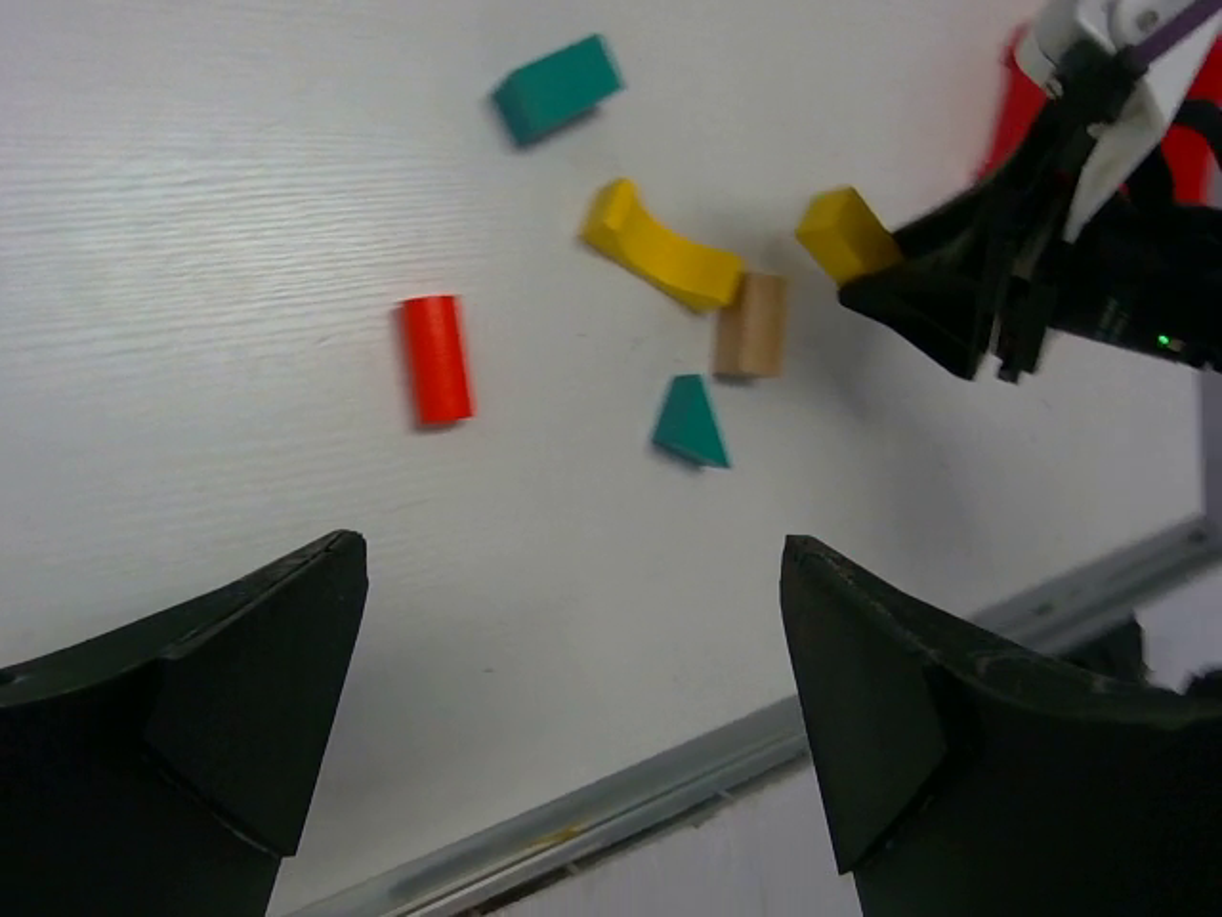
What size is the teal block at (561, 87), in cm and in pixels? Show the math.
Physical size: about 5.4 cm
Opposite edges: (502, 117), (613, 62)
Apparent size = sqrt((613 - 502)^2 + (117 - 62)^2) = 124 px
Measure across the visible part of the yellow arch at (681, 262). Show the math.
Physical size: about 8.0 cm
Opposite edges: (594, 202), (734, 299)
Apparent size = sqrt((734 - 594)^2 + (299 - 202)^2) = 170 px
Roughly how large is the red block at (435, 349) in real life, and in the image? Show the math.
Physical size: about 5.1 cm
Opposite edges: (428, 296), (446, 423)
Apparent size = sqrt((446 - 428)^2 + (423 - 296)^2) = 128 px
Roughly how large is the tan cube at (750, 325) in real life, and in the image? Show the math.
Physical size: about 5.0 cm
Opposite edges: (747, 375), (755, 274)
Apparent size = sqrt((755 - 747)^2 + (375 - 274)^2) = 101 px
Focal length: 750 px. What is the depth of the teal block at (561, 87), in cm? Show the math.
Depth = focal length * physical size / apparent size = 750 * 5.4 / 124 = 32.7 cm
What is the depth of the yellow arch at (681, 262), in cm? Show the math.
Depth = focal length * physical size / apparent size = 750 * 8.0 / 170 = 35.3 cm
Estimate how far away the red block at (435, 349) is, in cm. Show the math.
Depth = focal length * physical size / apparent size = 750 * 5.1 / 128 = 29.9 cm
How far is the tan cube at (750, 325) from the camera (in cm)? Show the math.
Depth = focal length * physical size / apparent size = 750 * 5.0 / 101 = 37.1 cm
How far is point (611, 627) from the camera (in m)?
0.367
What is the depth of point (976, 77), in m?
0.474
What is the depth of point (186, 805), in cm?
8.7
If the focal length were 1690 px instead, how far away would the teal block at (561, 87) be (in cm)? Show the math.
Depth = focal length * physical size / apparent size = 1690 * 5.4 / 124 = 73.6 cm
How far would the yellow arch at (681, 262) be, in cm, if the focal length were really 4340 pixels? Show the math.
Depth = focal length * physical size / apparent size = 4340 * 8.0 / 170 = 204.2 cm
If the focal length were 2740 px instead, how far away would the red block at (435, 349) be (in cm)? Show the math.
Depth = focal length * physical size / apparent size = 2740 * 5.1 / 128 = 109.2 cm
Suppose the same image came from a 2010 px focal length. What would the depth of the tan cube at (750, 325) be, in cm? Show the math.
Depth = focal length * physical size / apparent size = 2010 * 5.0 / 101 = 99.5 cm
